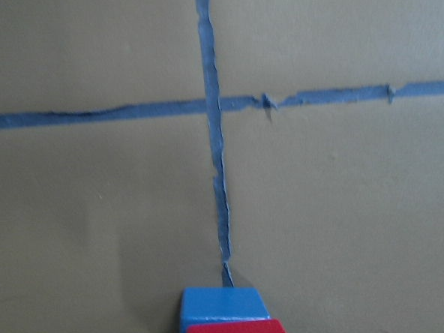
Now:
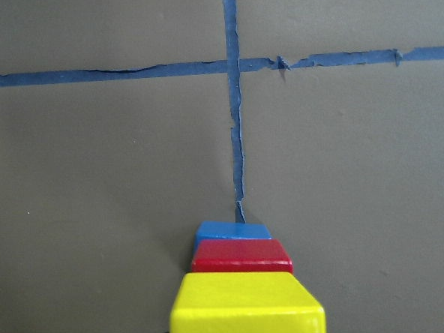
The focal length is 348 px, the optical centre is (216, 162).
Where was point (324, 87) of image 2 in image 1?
[314, 127]
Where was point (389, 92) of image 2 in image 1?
[383, 132]
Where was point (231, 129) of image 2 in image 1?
[213, 178]
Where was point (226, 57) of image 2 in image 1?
[205, 95]
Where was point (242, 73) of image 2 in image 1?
[223, 114]
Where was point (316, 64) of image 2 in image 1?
[304, 102]
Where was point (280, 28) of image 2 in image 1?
[264, 62]
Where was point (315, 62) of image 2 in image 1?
[303, 100]
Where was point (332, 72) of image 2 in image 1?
[322, 111]
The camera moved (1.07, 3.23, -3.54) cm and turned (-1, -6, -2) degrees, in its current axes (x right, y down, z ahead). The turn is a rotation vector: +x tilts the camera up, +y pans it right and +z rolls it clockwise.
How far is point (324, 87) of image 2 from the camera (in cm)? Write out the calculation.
Match in image 1: (314, 127)
Lens distortion: small
With the camera's turn undone = (314, 127) rotated by (1, 6, 2) degrees = (356, 124)
Parallax in y = 124 - 87 = 37 px
Pixels from centre = 124 - 162 = -38 px
Depth = (focal length · move down - pixels from centre · move ahead) / parallax = (348 · 3.23 - (-38) · (-3.54)) / 37 = (1124.04 - 134.52) / 37 = 989.52 / 37 = 26.7 cm
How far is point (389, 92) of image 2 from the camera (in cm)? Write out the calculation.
Match in image 1: (383, 132)
Lens distortion: small
With the camera's turn undone = (383, 132) rotated by (1, 6, 2) degrees = (432, 131)
Parallax in x = 432 - 389 = 43 px
Pixels from centre = 432 - 216 = 216 px
Depth = (focal length · move right - pixels from centre · move ahead) / parallax = (348 · 1.07 - 216 · (-3.54)) / 43 = (372.36 - (-764.64)) / 43 = 1137 / 43 = 26.4 cm
